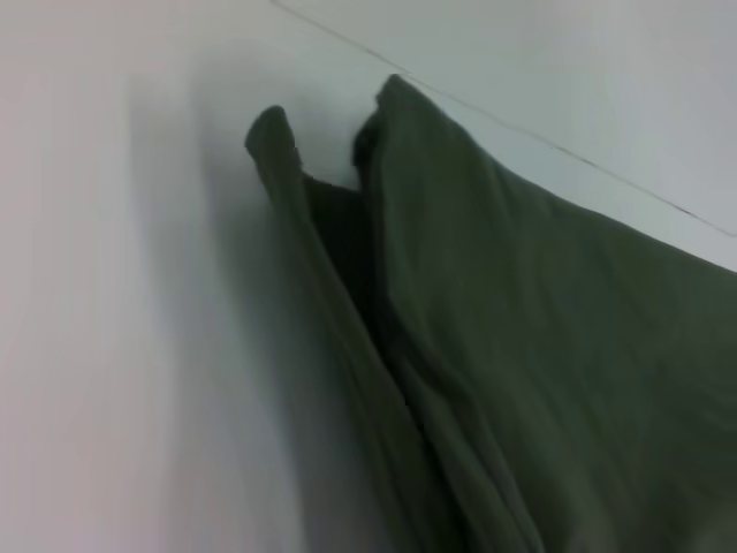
In this image, is the spot at (174, 446) over 300 millimeters away from the camera?
Answer:
No.
Depth estimate for the spot at (247, 371), please.
Answer:
Around 219 millimeters.
depth check: the spot at (100, 454) beyond the spot at (210, 255)?
Answer:
No.
What's the distance from my viewpoint to the spot at (181, 328)?
Answer:
Around 212 millimeters.
The spot at (690, 59) vs the spot at (192, 164): is the first one farther from the camera?
Answer:
Yes.
